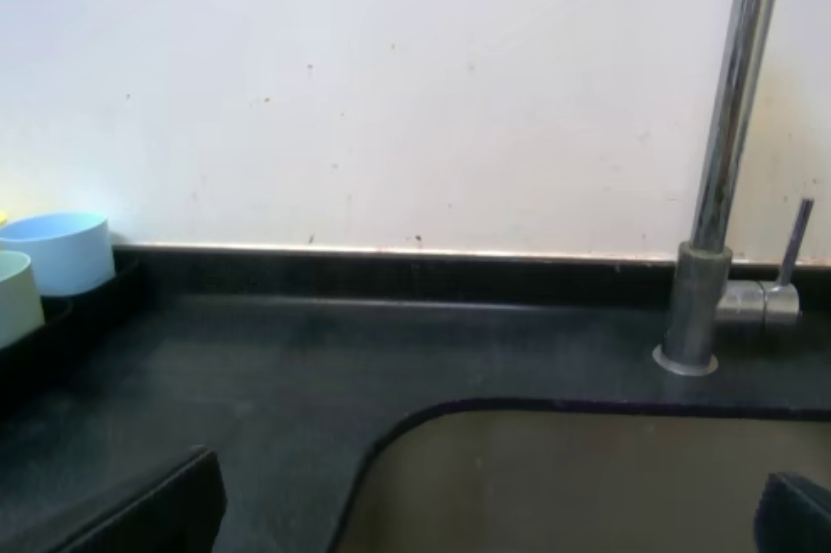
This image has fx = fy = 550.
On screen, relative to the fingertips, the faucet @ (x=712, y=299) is higher.
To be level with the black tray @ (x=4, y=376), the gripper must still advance 21.2cm.
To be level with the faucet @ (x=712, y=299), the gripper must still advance 27.2cm.
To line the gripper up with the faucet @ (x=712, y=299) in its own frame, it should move 15.0cm right and 10.9cm down.
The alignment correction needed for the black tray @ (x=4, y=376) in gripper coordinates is 31.9cm left and 13.8cm down.
